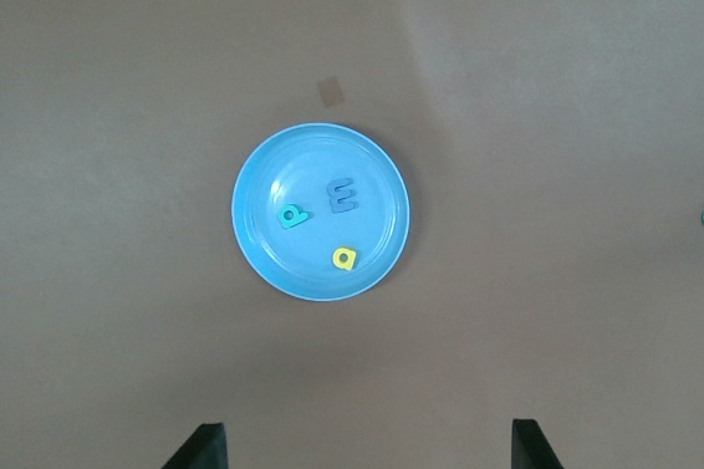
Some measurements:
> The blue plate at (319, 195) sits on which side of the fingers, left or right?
My answer: left.
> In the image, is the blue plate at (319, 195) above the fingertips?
Yes.
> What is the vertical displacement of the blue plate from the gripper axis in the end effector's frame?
Go 0.087 meters up.
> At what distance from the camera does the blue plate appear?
It's roughly 0.549 meters from the lens.
